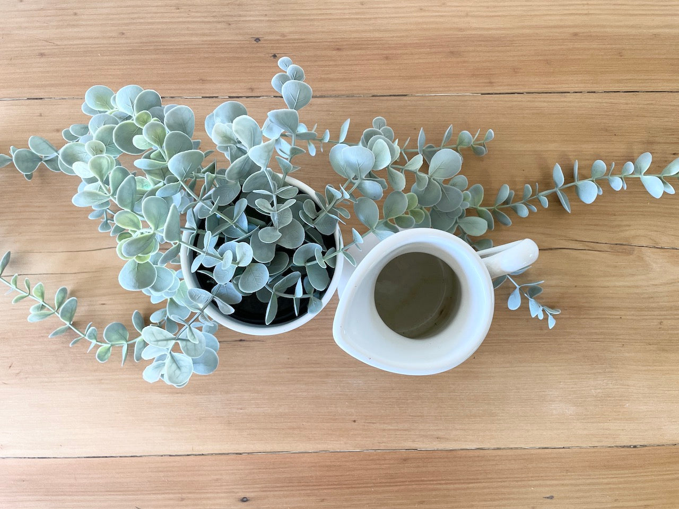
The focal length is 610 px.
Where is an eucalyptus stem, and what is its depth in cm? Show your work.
Position in the image: (567, 186)
Edge pixels: (472, 208), (667, 175)
Size in pixels = sqrt((667 - 472)**2 + (208 - 175)**2) = 198 px
True size ~ 17.6 cm
Depth = focal length * true size / size in pixels = 610 * 17.6 / 198 = 54.2 cm
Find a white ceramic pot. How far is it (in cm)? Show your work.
Position in the image: (263, 327)
Edge pixels: (205, 309), (344, 256)
Size in pixels = sqrt((344 - 205)**2 + (309 - 256)**2) = 149 px
True size ~ 10.3 cm
Depth = focal length * true size / size in pixels = 610 * 10.3 / 149 = 42.2 cm
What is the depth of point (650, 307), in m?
0.569
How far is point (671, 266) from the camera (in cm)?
57.1
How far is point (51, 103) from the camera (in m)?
0.553
